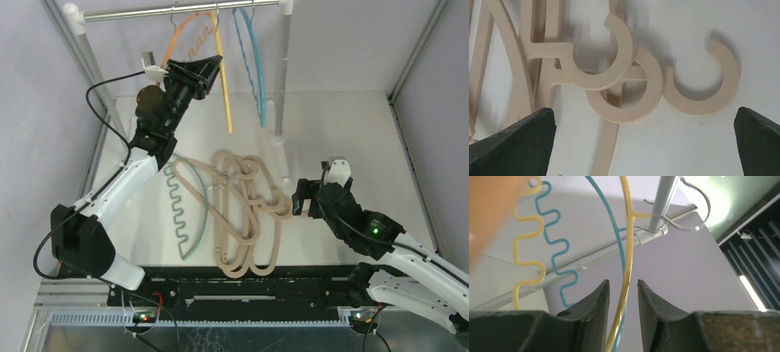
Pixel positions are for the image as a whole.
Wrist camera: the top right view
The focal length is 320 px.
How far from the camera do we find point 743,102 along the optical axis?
0.304 metres

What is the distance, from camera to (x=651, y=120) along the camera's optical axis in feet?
1.063

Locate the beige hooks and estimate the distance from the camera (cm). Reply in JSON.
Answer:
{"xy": [700, 106], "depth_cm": 30.8}

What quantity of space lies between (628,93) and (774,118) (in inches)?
5.63

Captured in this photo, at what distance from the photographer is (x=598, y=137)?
1.101 ft

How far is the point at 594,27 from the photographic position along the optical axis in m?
0.353

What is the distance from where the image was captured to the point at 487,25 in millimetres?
382

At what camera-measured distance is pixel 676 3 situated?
1.095 feet

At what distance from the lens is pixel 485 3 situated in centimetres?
38.2

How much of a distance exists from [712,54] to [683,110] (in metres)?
0.063

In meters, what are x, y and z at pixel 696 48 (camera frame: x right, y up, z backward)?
(0.073, 0.040, -0.322)

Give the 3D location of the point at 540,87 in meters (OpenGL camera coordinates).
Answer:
(-0.086, 0.001, -0.342)

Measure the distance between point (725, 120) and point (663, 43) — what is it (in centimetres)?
9.9

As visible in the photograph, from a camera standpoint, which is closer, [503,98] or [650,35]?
[650,35]

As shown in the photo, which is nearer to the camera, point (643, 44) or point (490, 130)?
point (643, 44)

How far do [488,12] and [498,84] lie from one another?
0.285ft

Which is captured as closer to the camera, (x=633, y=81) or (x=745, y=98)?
(x=745, y=98)

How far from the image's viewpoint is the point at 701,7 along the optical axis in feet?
1.072
